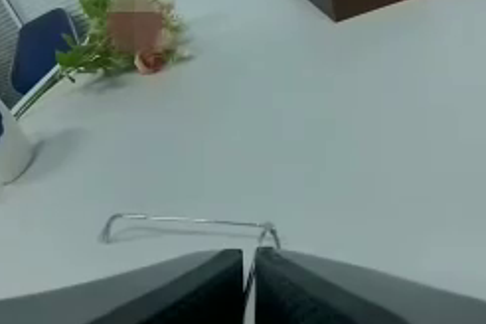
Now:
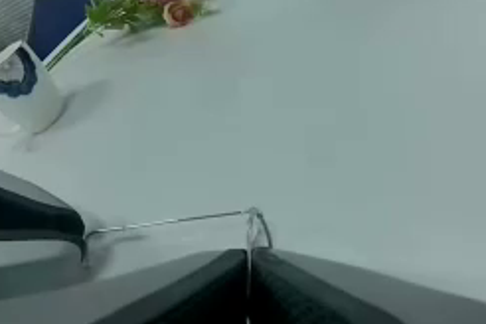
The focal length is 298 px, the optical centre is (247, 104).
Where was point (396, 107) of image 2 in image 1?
[364, 175]
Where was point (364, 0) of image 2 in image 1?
[341, 44]
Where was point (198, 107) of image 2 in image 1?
[162, 167]
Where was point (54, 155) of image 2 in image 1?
[24, 206]
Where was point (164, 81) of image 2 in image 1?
[132, 135]
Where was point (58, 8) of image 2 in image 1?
[41, 42]
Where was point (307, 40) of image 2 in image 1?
[276, 93]
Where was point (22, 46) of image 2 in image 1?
out of view
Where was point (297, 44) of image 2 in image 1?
[266, 98]
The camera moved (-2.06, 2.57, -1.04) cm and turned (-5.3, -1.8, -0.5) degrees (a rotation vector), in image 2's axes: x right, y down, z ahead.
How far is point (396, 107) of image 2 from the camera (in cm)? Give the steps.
Match in image 1: (364, 175)
Lens distortion: too large to triangulate
Depth by eye ≈ 18.2 cm
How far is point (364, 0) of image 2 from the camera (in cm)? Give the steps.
Match in image 1: (341, 44)
Lens distortion: too large to triangulate
Depth by eye ≈ 28.6 cm
